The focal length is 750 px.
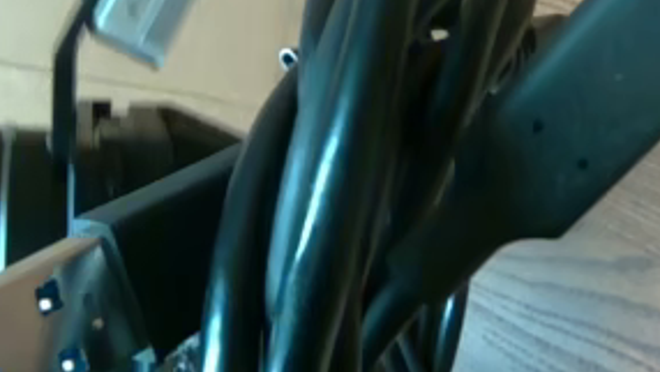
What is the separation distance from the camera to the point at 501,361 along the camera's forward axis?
1.410 feet

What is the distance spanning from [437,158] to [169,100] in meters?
0.85

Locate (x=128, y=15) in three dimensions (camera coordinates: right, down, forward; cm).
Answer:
(-5.9, -5.0, 21.3)

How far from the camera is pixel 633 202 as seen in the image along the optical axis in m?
0.34

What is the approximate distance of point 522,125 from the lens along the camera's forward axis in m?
0.09

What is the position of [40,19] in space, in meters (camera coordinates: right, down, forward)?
(-0.330, -0.189, 0.827)

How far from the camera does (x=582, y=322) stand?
371 mm

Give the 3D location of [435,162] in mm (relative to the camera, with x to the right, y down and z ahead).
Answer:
(12, -3, 89)

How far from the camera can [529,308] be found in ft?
1.35

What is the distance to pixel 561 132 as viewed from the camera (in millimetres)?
89

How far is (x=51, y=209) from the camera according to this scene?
8.63 inches

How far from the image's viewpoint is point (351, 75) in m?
0.07

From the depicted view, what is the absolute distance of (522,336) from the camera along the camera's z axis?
16.36 inches

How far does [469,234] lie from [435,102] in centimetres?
1.6
